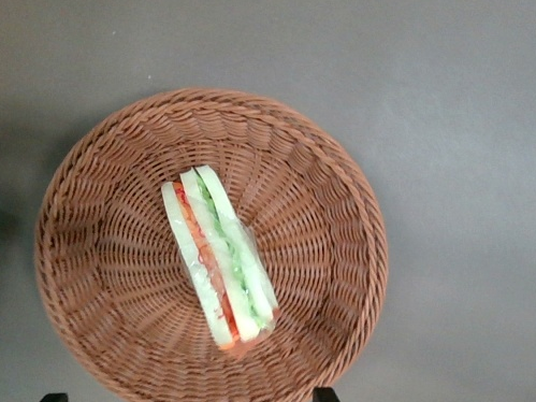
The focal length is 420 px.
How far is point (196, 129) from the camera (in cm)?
33.6
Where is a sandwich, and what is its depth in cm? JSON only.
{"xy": [219, 259], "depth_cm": 29.6}
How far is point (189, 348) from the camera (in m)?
0.411
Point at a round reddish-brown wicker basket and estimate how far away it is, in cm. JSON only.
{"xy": [121, 345], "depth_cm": 39.6}
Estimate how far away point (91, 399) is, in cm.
44.5
